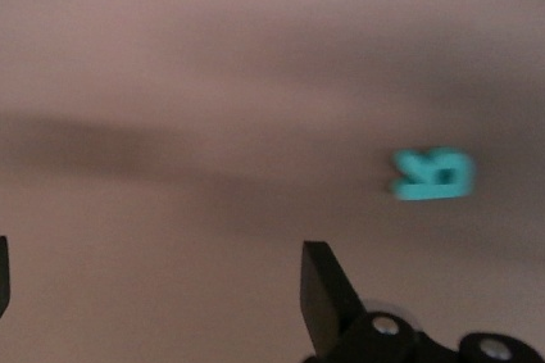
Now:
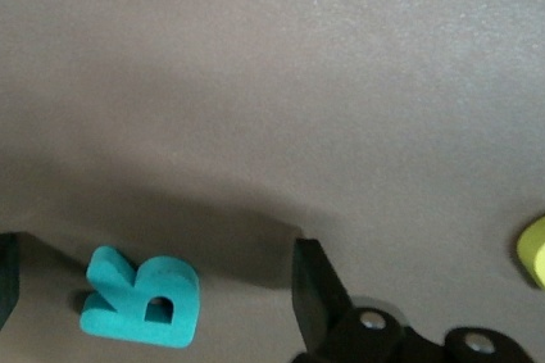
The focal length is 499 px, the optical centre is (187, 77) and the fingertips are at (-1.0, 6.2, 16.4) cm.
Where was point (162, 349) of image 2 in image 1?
[453, 199]
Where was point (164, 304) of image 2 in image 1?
[448, 172]
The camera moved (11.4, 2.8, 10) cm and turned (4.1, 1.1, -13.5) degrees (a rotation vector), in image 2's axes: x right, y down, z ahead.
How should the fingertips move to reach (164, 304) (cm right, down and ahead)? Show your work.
Match in image 1: (448, 172)
Lens distortion: small
Corrected for the turn = (448, 172) rotated by (-4.1, -1.1, 13.5) degrees = (407, 267)
Parallax in x = 407 - 164 = 243 px
Pixels from centre = 407 - 187 = 220 px
Depth = (focal length * move right - pixels from centre * move ahead) / parallax = (499 * 11.4 - 220 * 10) / 243 = (5688.6 - 2200) / 243 = 3488.6 / 243 = 14.4 cm
Right of the camera = (x - centre x) * depth / focal length = (164 - 187) * 14.4 / 499 = -0.7 cm
Down from the camera = (y - centre y) * depth / focal length = (304 - 77) * 14.4 / 499 = 6.6 cm
From the fingertips = (right, down, depth) - fingertips = (-0.7, 6.6, 14.4) - (-1.0, 6.2, 16.4) = (0.3, 0.4, -2.0) cm
Between the fingers? yes
